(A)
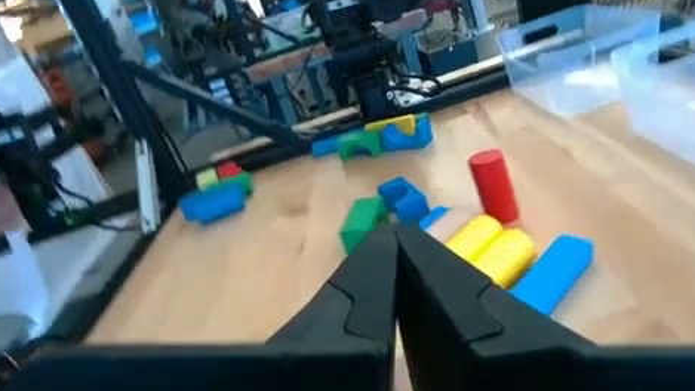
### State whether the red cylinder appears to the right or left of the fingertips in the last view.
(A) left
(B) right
B

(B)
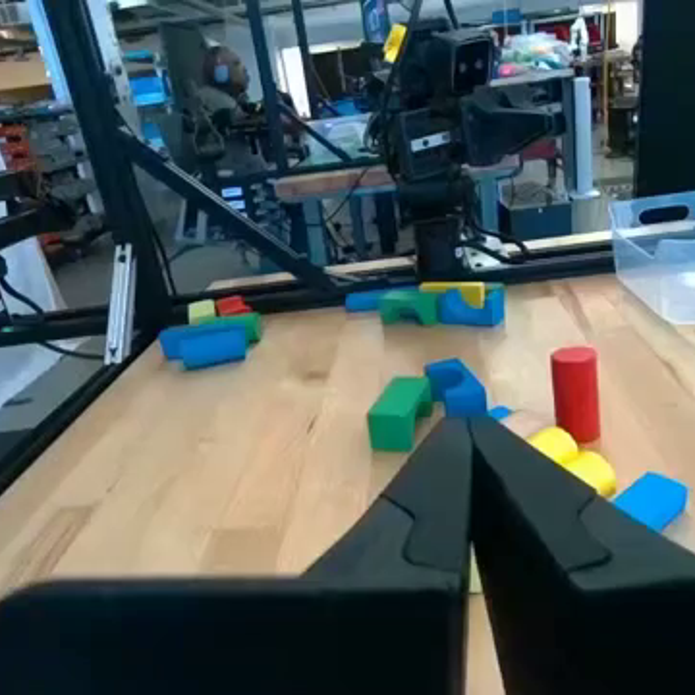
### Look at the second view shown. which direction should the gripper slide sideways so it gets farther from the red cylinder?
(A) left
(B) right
A

